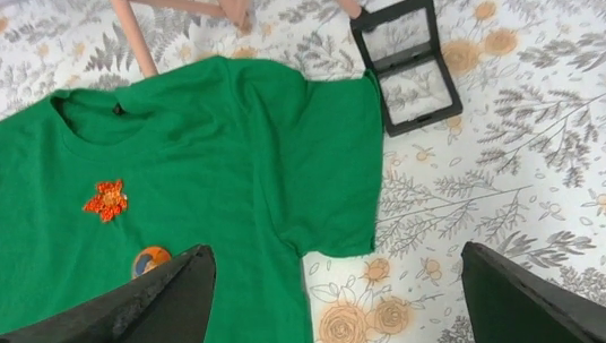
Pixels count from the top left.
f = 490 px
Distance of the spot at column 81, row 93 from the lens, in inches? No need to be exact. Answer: 23 in.
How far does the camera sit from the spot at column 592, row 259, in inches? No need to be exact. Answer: 14 in.
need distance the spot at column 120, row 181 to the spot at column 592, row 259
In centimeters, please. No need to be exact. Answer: 44 cm.
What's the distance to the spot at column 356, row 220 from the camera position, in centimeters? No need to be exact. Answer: 41 cm.
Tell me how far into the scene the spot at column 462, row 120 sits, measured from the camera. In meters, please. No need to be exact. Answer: 0.42 m.
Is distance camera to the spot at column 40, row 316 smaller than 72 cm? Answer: Yes.
